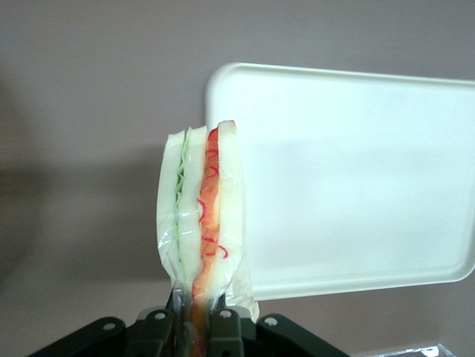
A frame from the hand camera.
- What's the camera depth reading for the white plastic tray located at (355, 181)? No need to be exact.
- 35 centimeters
